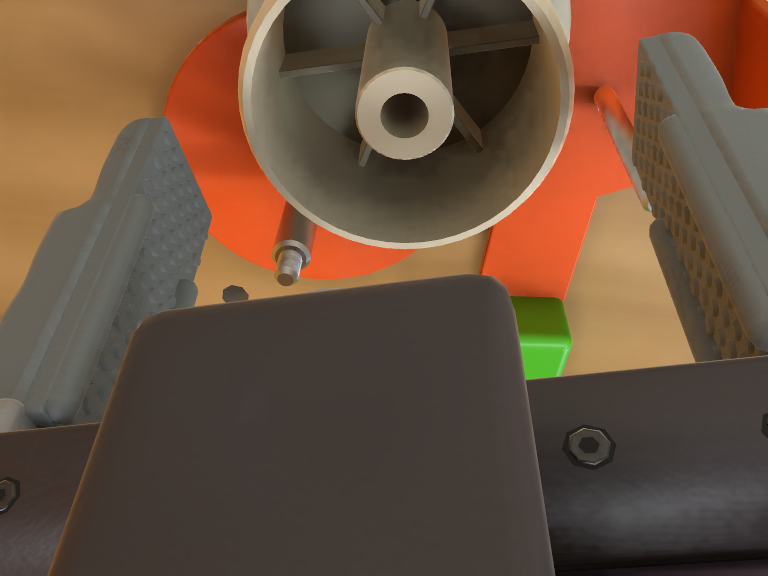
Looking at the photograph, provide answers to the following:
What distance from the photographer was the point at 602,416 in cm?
7.0

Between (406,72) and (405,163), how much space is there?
60 millimetres

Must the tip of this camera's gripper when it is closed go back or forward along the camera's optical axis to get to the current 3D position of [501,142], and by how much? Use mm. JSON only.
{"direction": "forward", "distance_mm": 43}

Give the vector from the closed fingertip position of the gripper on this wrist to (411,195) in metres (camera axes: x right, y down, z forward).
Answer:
(0.003, 0.007, 0.045)

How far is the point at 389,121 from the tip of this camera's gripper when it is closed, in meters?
0.01

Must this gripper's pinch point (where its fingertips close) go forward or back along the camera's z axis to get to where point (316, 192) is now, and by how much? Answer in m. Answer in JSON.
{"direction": "forward", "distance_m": 0.030}

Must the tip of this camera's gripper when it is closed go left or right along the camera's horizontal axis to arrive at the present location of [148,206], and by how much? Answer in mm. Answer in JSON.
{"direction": "left", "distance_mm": 47}

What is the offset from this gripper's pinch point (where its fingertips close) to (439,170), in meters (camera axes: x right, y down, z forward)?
(0.012, -0.001, 0.053)

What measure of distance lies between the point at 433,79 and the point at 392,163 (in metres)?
0.06

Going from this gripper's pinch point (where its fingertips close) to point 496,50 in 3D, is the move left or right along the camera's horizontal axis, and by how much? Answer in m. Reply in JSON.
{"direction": "right", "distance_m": 0.027}

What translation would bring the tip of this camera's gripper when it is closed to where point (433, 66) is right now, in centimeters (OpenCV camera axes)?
(0.7, -1.6, 0.5)

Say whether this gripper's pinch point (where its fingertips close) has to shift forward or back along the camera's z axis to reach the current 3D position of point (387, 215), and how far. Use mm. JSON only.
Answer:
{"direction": "forward", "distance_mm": 37}

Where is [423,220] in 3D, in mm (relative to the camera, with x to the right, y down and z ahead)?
(10, -18, 189)

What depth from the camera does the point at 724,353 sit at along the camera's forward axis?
109 mm

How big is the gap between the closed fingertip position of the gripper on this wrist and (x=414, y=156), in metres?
0.01

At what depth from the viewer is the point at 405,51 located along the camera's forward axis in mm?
162

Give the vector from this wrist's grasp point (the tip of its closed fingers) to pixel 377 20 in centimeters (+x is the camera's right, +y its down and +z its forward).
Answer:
(-0.6, -3.5, 2.8)

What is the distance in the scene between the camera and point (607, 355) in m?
0.28

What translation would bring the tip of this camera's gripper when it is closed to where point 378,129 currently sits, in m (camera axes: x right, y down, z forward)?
(-0.005, -0.003, 0.008)

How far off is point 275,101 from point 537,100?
0.07 meters
